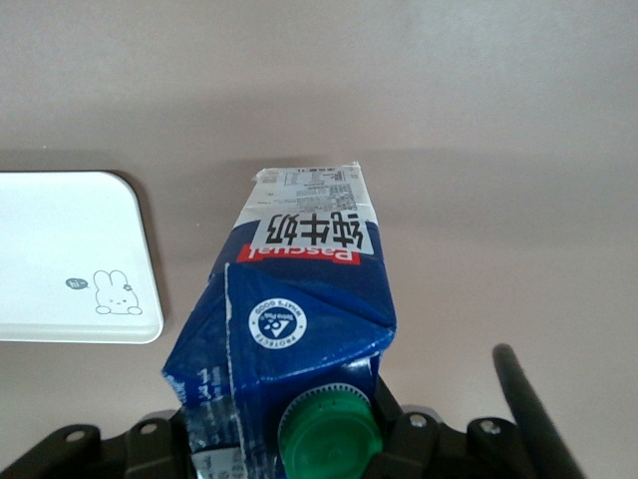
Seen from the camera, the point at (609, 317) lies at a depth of 17.5 inches.
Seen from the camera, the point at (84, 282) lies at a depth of 18.1 inches.
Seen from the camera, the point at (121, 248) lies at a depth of 17.2 inches.
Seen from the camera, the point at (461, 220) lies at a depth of 16.0 inches.
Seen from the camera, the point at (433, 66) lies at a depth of 13.7 inches.
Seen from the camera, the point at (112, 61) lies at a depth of 14.3 inches.
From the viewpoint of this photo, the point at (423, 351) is 18.8 inches away.
